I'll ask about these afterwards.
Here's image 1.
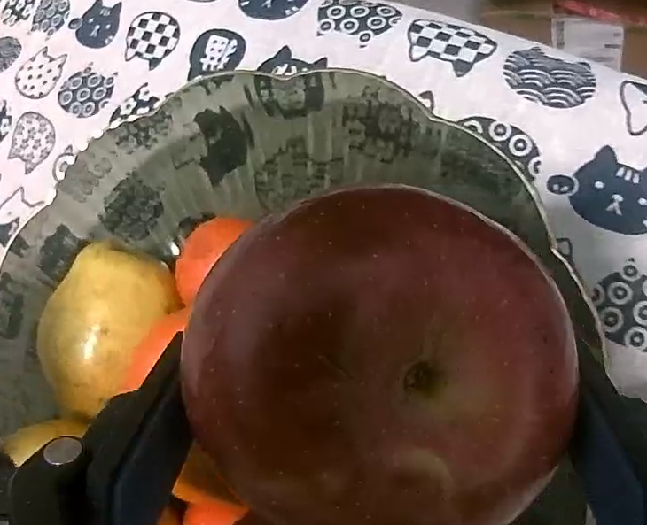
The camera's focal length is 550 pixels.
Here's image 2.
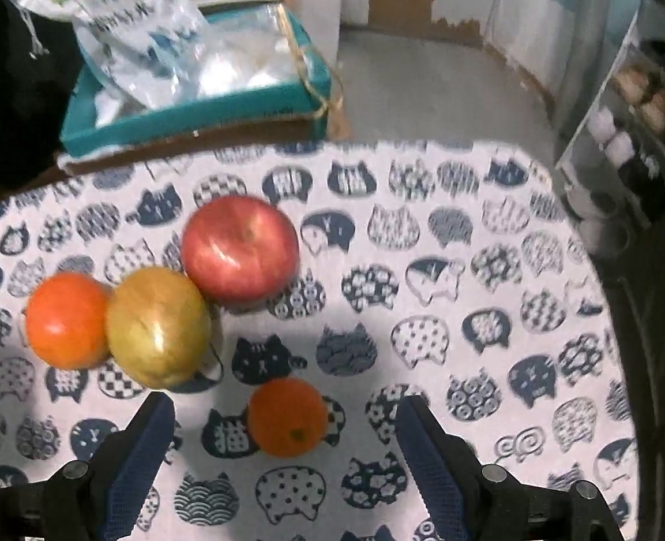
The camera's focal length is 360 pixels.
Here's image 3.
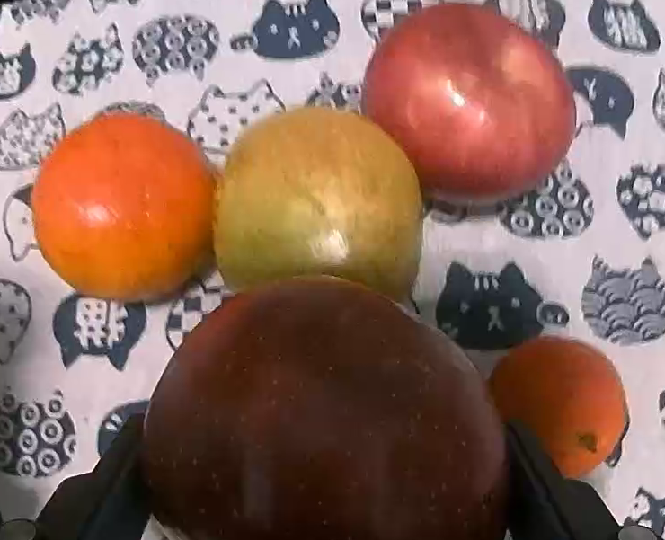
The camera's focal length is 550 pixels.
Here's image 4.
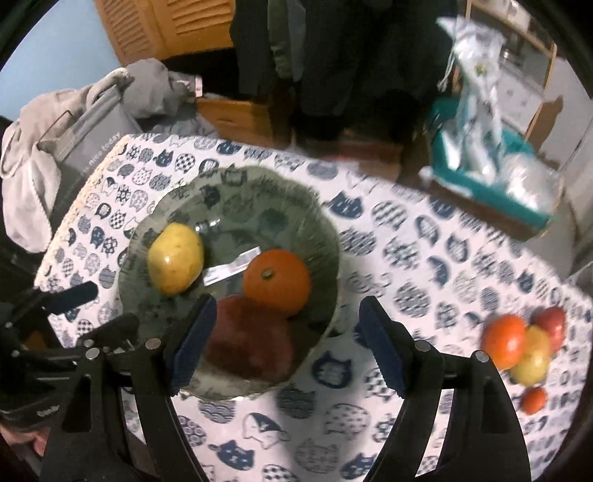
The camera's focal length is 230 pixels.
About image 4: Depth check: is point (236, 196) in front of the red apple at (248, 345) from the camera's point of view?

No.

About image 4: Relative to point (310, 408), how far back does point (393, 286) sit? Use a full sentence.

The depth of point (393, 286) exceeds that of point (310, 408) by 1.5 inches.

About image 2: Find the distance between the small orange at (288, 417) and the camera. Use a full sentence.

The small orange at (288, 417) is at a depth of 6.8 inches.

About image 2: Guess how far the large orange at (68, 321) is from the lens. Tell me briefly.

The large orange at (68, 321) sits 6.6 inches from the camera.

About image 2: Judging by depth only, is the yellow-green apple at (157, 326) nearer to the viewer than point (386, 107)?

Yes.

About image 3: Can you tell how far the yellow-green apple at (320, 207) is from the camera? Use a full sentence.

Relative to the camera, the yellow-green apple at (320, 207) sits at a depth of 5.6 inches.

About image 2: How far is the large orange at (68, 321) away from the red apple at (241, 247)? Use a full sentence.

The estimated distance from the red apple at (241, 247) to the large orange at (68, 321) is 4.5 inches.

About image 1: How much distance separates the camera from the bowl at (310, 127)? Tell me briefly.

The depth of the bowl at (310, 127) is 9.4 inches.

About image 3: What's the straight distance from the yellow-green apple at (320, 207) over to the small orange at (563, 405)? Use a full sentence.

Measured point to point, the yellow-green apple at (320, 207) and the small orange at (563, 405) are 3.4 inches apart.

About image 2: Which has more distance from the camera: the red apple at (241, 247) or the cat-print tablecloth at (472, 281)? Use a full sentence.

In terms of distance to the camera, between the cat-print tablecloth at (472, 281) and the red apple at (241, 247) the larger belongs to the cat-print tablecloth.

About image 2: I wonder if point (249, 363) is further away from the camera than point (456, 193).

No.

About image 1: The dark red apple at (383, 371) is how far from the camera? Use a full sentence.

Relative to the camera, the dark red apple at (383, 371) sits at a depth of 3.3 inches.

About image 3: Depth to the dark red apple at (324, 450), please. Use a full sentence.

The dark red apple at (324, 450) appears at a camera distance of 3.0 inches.

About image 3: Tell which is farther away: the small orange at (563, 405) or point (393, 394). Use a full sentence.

Ranking the small orange at (563, 405) and point (393, 394) by depth, the farther comes out as the small orange at (563, 405).

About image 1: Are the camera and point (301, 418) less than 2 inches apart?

No.

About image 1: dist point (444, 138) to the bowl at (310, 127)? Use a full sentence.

The direct distance between point (444, 138) and the bowl at (310, 127) works out to 2.4 inches.

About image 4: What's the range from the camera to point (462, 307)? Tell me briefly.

Looking through the camera, point (462, 307) is about 7.7 inches away.

